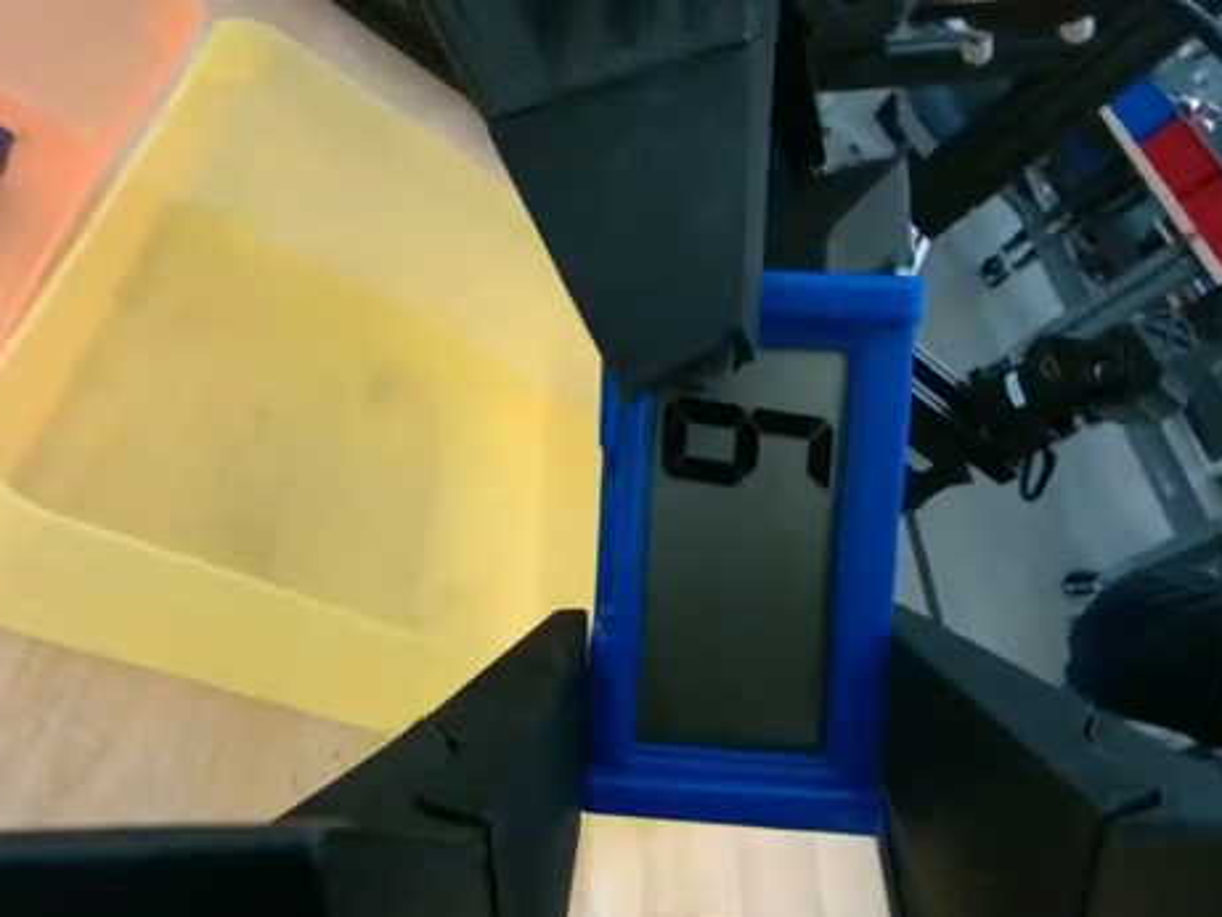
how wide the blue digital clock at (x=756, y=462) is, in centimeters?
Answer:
Approximately 3.2 cm.
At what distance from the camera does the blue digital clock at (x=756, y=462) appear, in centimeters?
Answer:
Approximately 9.4 cm.
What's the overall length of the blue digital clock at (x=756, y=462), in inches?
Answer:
Approximately 2.3 in.
